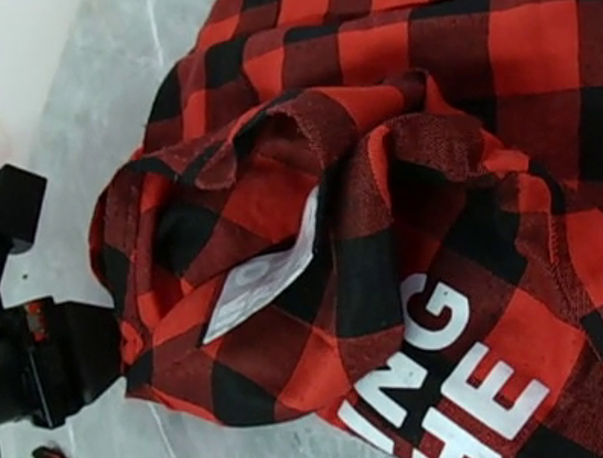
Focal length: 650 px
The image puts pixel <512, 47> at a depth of 26 centimetres.
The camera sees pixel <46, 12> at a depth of 66 centimetres.
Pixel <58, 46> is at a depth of 68 centimetres.
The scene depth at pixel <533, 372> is 22 centimetres.
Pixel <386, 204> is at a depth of 22 centimetres.
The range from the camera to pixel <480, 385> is 23 centimetres.
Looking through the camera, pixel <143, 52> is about 50 centimetres away.
